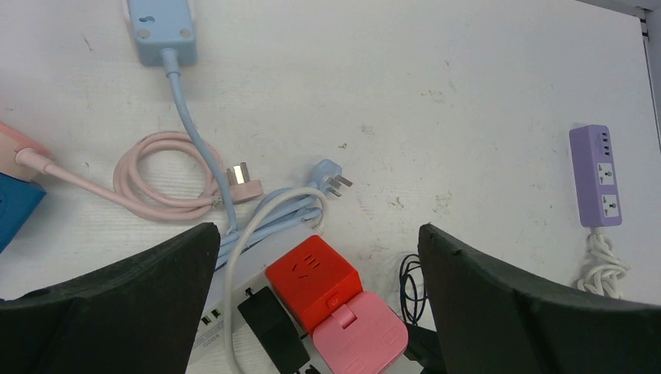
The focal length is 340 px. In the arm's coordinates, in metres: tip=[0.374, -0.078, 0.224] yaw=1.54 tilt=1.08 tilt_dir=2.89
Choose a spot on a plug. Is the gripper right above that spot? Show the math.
Plug: at (329, 179)
Where the gripper would land: (253, 236)
Error right in the picture ~ 0.077 m
Error up in the picture ~ 0.060 m
Picture right, in the arm's axes = (cos(yaw), sin(yaw)) = (cos(1.54), sin(1.54)) = (0.031, 1.000)
Picture up, in the arm's axes = (-sin(yaw), cos(yaw)) = (-1.000, 0.031)
Move = error right * picture right + error up * picture up = 0.077 * (0.031, 1.000) + 0.060 * (-1.000, 0.031) = (-0.058, 0.079) m
Target = tip + move = (0.374, -0.078) + (-0.058, 0.079) = (0.316, 0.001) m
Length of the move = sqrt((-0.058)**2 + 0.079**2) = 0.098 m
Lined up (within 0.02 m)? 0.098 >= 0.02, so no
